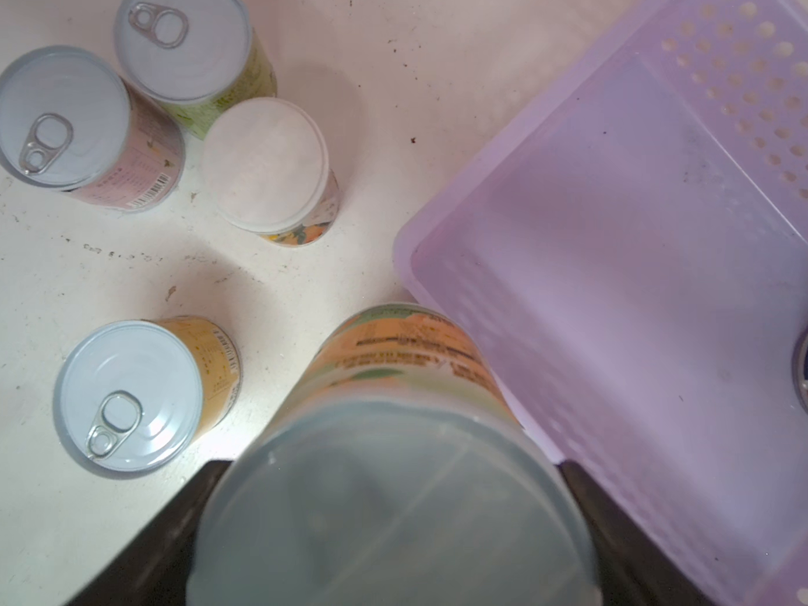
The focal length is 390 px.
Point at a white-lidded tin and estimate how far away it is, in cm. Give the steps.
Pixel: (263, 173)
Edges: (209, 194), (329, 154)
Apparent size = √((329 - 209)² + (194 - 154)²) = 126 px
Real size ≈ 6.3 cm
Distance = focal length × real size / apparent size = 390 × 6.3 / 126 = 19.5 cm
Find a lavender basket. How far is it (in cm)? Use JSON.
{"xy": [803, 143], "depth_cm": 24.8}
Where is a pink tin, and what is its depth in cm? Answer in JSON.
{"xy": [70, 124], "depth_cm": 21.0}
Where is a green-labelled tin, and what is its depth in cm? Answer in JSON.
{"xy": [185, 34], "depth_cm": 21.8}
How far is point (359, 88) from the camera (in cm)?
28.3
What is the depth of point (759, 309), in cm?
28.5
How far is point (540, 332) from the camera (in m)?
0.274
